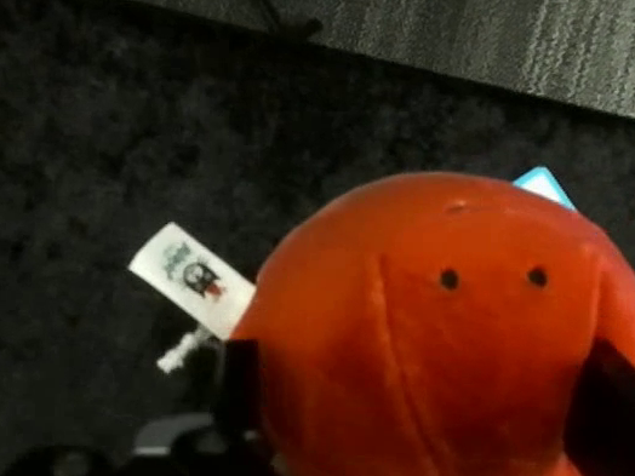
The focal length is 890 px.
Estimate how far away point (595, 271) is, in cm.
15.3
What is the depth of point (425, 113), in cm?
22.7
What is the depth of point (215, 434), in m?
0.127
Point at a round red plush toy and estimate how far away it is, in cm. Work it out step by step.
Location: (444, 311)
Edges: (265, 264), (564, 428)
Span in the image = √((564 - 265)² + (428 - 264)²) = 341 px
Real span ≈ 6.0 cm
Distance from the camera = focal length × real span / span in the image = 890 × 6.0 / 341 = 15.7 cm
